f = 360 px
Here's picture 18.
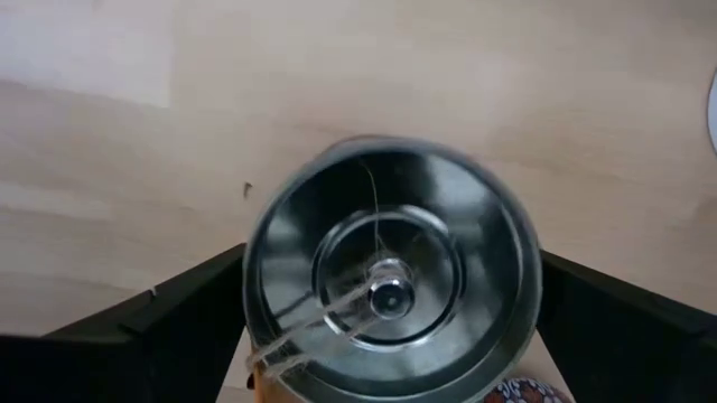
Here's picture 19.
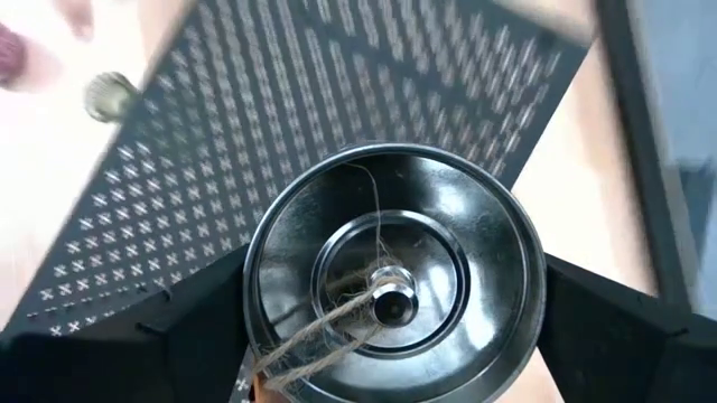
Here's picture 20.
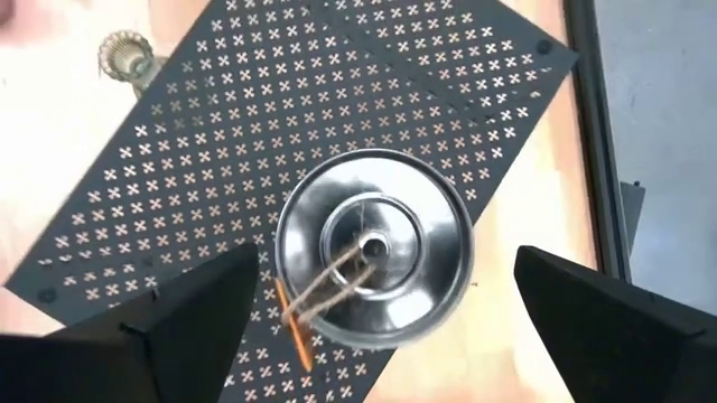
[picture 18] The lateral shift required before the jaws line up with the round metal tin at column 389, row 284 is 0.3 cm to the left.
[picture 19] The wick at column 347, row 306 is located 2.6 cm from the end effector's fingertips.
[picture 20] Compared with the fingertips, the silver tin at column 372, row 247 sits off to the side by 0.5 cm to the left.
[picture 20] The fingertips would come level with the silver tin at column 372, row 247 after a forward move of 2.6 cm.
